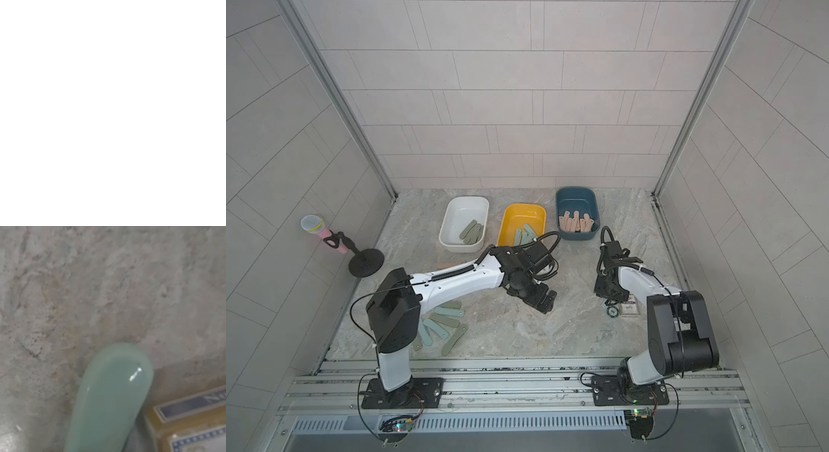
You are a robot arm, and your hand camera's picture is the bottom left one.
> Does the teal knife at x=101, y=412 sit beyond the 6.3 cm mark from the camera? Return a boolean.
true
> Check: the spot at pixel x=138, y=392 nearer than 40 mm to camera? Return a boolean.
false
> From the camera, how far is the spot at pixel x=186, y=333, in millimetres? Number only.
97
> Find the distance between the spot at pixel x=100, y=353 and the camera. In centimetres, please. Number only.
9.1
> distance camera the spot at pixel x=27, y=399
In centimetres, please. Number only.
9.4
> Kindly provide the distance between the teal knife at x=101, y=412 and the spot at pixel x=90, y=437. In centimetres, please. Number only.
1.0
